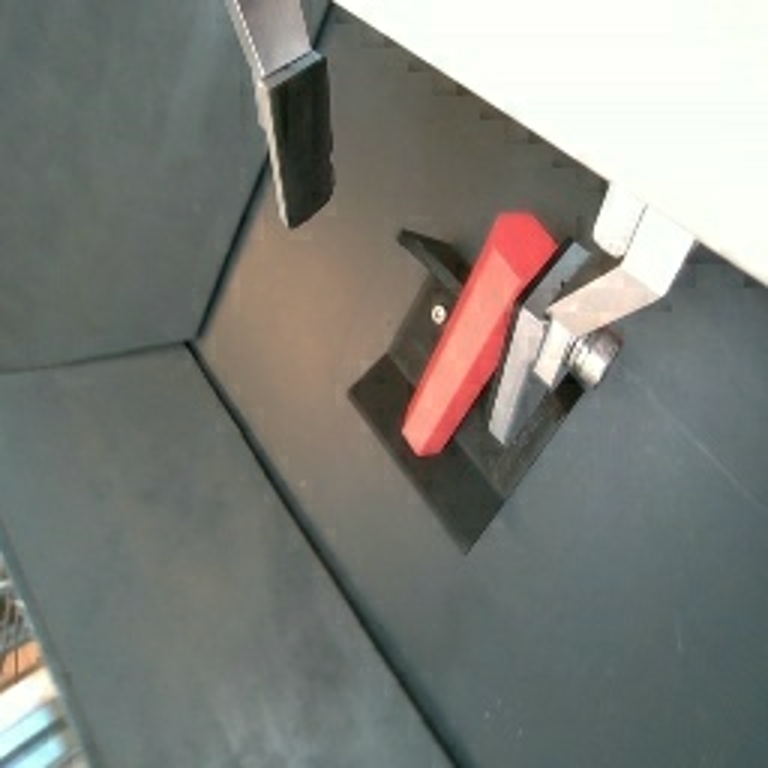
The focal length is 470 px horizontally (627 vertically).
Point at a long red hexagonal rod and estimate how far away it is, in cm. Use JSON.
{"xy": [517, 250], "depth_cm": 20.4}
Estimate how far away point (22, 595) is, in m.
0.39
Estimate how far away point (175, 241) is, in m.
0.43
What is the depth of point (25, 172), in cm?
39.2
